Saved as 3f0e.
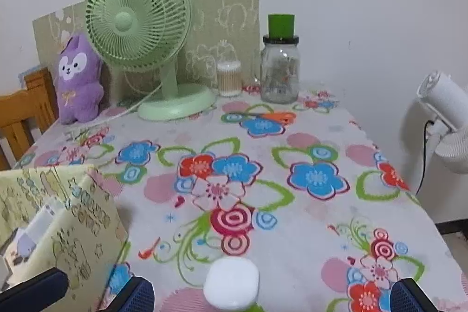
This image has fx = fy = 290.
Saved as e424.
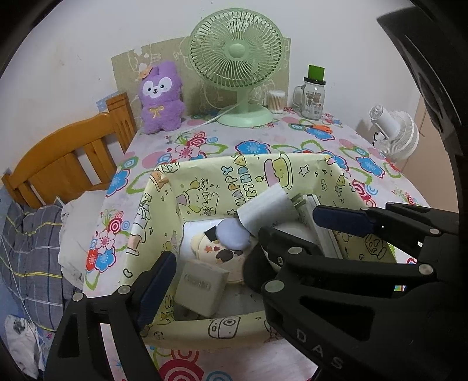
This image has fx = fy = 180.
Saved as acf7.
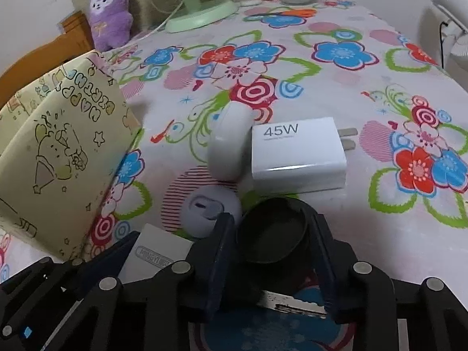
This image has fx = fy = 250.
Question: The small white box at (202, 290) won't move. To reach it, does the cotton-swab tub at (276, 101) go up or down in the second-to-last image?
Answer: Down

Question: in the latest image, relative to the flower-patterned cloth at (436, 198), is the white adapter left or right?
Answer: Left

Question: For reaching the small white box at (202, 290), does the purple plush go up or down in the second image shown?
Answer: Down

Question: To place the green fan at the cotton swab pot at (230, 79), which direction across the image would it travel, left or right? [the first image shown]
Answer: Right

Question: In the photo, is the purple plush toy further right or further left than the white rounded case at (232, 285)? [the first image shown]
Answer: Left

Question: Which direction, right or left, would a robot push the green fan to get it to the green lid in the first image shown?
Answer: Right

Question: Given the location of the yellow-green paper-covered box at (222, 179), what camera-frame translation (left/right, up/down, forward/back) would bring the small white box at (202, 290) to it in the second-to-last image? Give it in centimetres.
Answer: 1.6 centimetres to the right / 10.3 centimetres up / 4.0 centimetres forward

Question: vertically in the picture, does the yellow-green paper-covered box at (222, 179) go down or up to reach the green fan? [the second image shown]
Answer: Up

